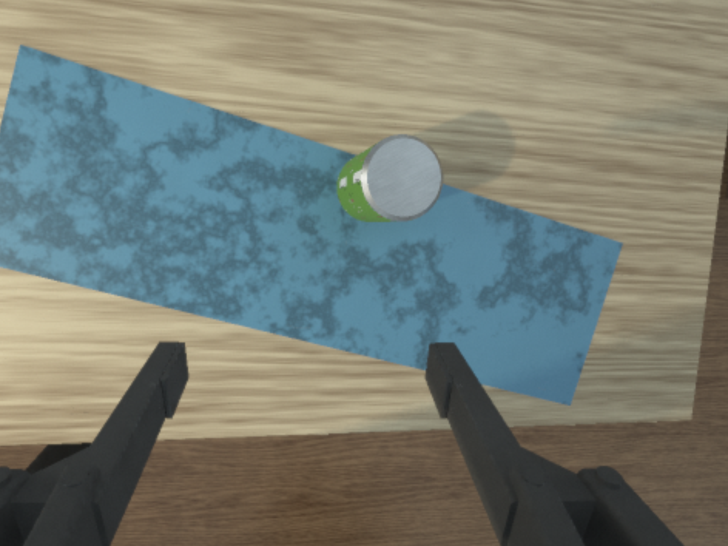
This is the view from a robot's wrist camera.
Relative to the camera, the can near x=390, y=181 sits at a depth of 37.9 cm.
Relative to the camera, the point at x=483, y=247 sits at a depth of 53.1 cm.
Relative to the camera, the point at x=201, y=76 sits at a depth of 43.0 cm.
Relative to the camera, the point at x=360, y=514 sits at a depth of 149.8 cm.
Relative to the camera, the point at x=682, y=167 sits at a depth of 59.4 cm.
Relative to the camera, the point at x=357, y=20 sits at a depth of 46.7 cm.
